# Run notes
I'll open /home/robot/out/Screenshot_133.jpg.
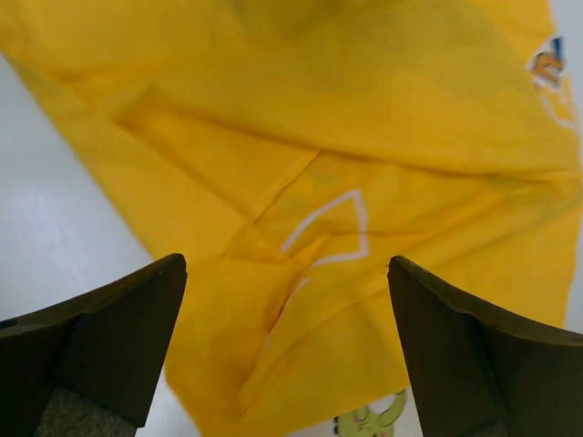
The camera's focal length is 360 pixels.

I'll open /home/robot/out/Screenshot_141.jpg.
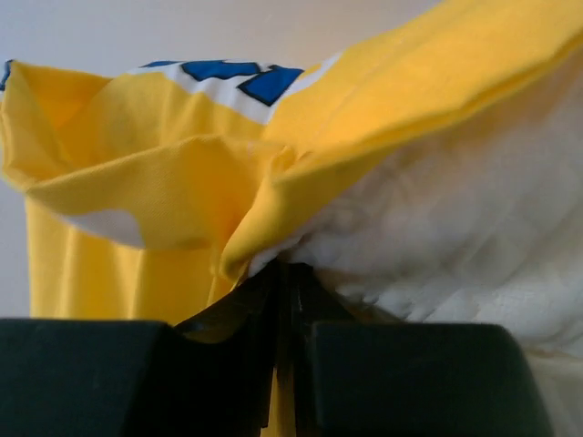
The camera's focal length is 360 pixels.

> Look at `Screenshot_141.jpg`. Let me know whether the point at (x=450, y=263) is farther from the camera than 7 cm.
Yep.
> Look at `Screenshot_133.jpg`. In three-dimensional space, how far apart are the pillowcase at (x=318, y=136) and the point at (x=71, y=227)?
21.8 cm.
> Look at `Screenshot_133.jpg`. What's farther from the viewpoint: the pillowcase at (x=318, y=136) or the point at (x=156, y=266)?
The pillowcase at (x=318, y=136).
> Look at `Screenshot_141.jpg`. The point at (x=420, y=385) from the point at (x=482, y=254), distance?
12.6 cm.
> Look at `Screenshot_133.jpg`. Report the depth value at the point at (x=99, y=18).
28.8 cm.
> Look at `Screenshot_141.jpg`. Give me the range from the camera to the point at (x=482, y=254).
14.0 cm.
